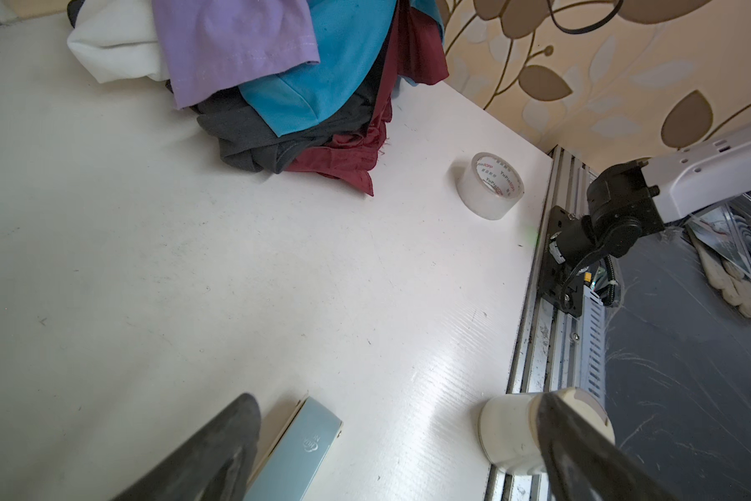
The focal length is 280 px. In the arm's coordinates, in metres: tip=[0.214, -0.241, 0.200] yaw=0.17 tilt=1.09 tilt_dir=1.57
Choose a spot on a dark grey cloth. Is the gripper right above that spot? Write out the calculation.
Dark grey cloth: pixel (242, 135)
Spot straight below the gripper: (337, 434)
Error right in the picture ~ -0.139 m
Error up in the picture ~ 0.266 m
Picture right, in the arm's axes = (cos(yaw), sin(yaw)) = (cos(0.17), sin(0.17)) = (0.986, 0.169)
Picture up, in the arm's axes = (-sin(yaw), cos(yaw)) = (-0.169, 0.986)
Move = error right * picture right + error up * picture up = -0.139 * (0.986, 0.169) + 0.266 * (-0.169, 0.986) = (-0.182, 0.239) m
New position = tip + move = (0.214, -0.241) + (-0.182, 0.239) = (0.032, -0.002) m
Length of the move = sqrt((-0.182)**2 + 0.239**2) = 0.300 m
Lined up (within 0.02 m)? 0.300 >= 0.02, so no
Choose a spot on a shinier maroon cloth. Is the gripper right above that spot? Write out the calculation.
Shinier maroon cloth: pixel (346, 165)
Spot straight below the gripper: (337, 434)
Error right in the picture ~ -0.019 m (as if seen from straight overhead; perspective puts the point's pixel right of the landing spot)
Error up in the picture ~ 0.295 m
Picture right, in the arm's axes = (cos(yaw), sin(yaw)) = (cos(0.17), sin(0.17)) = (0.986, 0.169)
Picture up, in the arm's axes = (-sin(yaw), cos(yaw)) = (-0.169, 0.986)
Move = error right * picture right + error up * picture up = -0.019 * (0.986, 0.169) + 0.295 * (-0.169, 0.986) = (-0.069, 0.288) m
New position = tip + move = (0.214, -0.241) + (-0.069, 0.288) = (0.145, 0.047) m
Length of the move = sqrt((-0.069)**2 + 0.288**2) = 0.296 m
Lined up (within 0.02 m)? 0.296 >= 0.02, so no
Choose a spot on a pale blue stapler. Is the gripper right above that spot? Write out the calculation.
Pale blue stapler: pixel (298, 451)
Spot straight below the gripper: (337, 434)
Error right in the picture ~ -0.026 m
Error up in the picture ~ -0.010 m
Picture right, in the arm's axes = (cos(yaw), sin(yaw)) = (cos(0.17), sin(0.17)) = (0.986, 0.169)
Picture up, in the arm's axes = (-sin(yaw), cos(yaw)) = (-0.169, 0.986)
Move = error right * picture right + error up * picture up = -0.026 * (0.986, 0.169) + (-0.010) * (-0.169, 0.986) = (-0.024, -0.014) m
New position = tip + move = (0.214, -0.241) + (-0.024, -0.014) = (0.190, -0.255) m
Length of the move = sqrt((-0.024)**2 + (-0.014)**2) = 0.028 m
Lined up (within 0.02 m)? 0.028 >= 0.02, so no
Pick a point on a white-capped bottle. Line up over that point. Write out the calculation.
White-capped bottle: pixel (507, 429)
Spot straight below the gripper: (337, 434)
Error right in the picture ~ 0.150 m
Error up in the picture ~ 0.004 m
Picture right, in the arm's axes = (cos(yaw), sin(yaw)) = (cos(0.17), sin(0.17)) = (0.986, 0.169)
Picture up, in the arm's axes = (-sin(yaw), cos(yaw)) = (-0.169, 0.986)
Move = error right * picture right + error up * picture up = 0.150 * (0.986, 0.169) + 0.004 * (-0.169, 0.986) = (0.147, 0.029) m
New position = tip + move = (0.214, -0.241) + (0.147, 0.029) = (0.361, -0.212) m
Length of the move = sqrt(0.147**2 + 0.029**2) = 0.150 m
Already lined up (within 0.02 m)? 0.150 >= 0.02, so no
